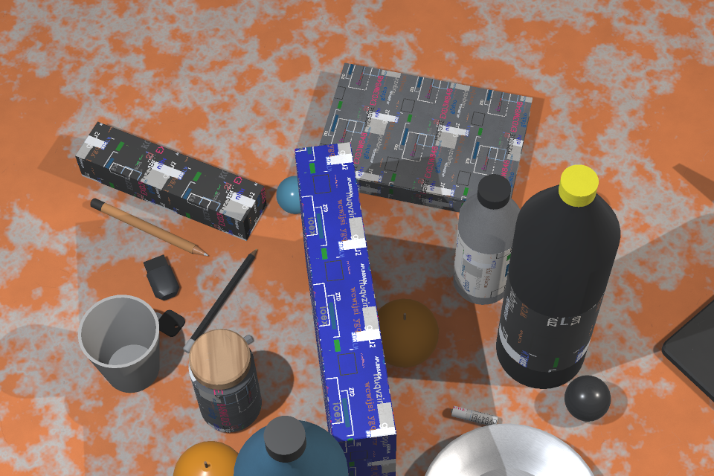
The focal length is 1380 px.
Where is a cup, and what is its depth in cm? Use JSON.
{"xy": [122, 341], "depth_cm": 136.2}
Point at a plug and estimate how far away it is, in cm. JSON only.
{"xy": [161, 278], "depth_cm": 139.4}
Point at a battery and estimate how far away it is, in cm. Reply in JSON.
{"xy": [474, 416], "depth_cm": 132.0}
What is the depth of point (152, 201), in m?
1.449
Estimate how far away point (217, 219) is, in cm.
141.8
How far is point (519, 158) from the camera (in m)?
1.475
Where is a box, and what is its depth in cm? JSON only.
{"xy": [345, 311], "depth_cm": 116.4}
